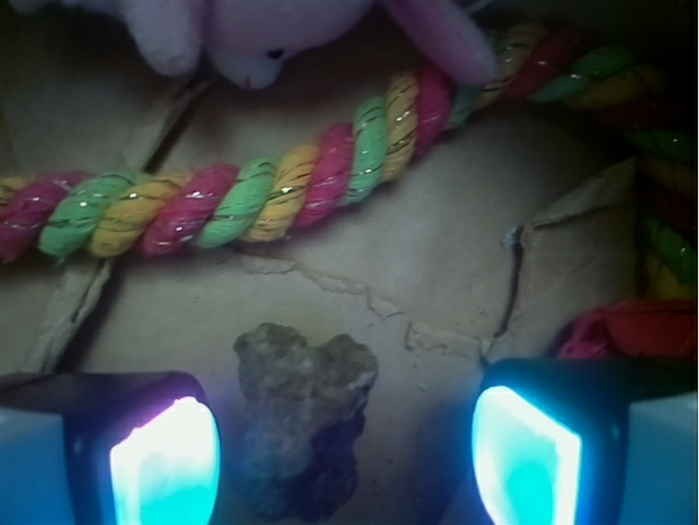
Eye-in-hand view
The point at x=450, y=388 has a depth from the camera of 10 centimeters.
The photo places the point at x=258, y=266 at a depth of 9 centimeters.
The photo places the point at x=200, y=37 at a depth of 6 centimeters.
